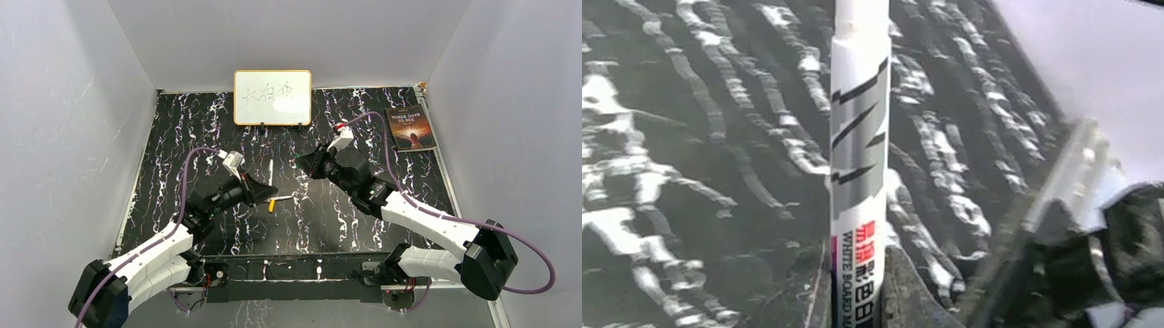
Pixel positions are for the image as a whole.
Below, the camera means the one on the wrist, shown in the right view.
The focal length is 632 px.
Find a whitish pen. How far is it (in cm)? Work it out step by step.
Location: (862, 92)
Endpoints: (830, 154), (888, 156)
Size in the image = sqrt((888 - 830)**2 + (156 - 154)**2) = 58 px
Physical size ~ 1.0 cm
Distance = focal length * physical size / size in the image = 632 * 1.0 / 58 = 10.9 cm
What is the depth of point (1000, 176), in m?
0.562
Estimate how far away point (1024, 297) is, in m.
0.504
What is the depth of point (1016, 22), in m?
0.730
